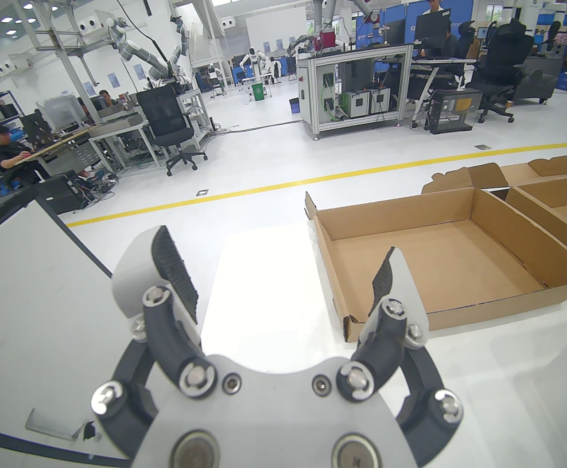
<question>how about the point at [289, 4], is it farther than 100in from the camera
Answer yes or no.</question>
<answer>Yes</answer>
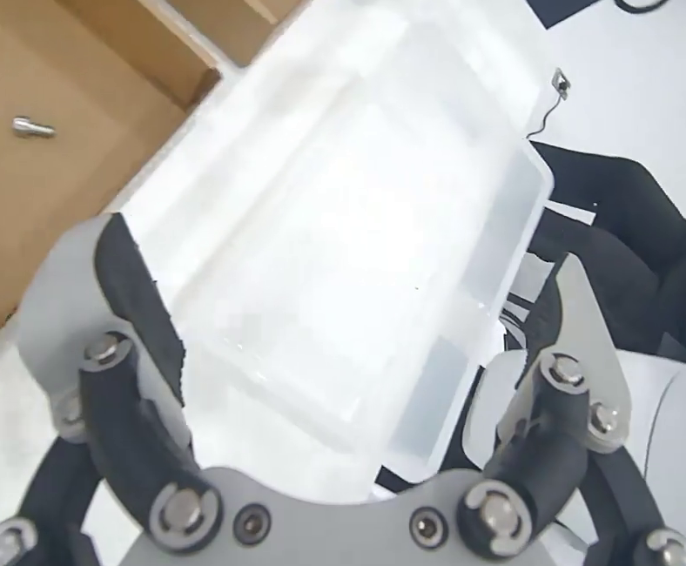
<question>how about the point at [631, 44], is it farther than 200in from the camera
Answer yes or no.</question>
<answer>No</answer>
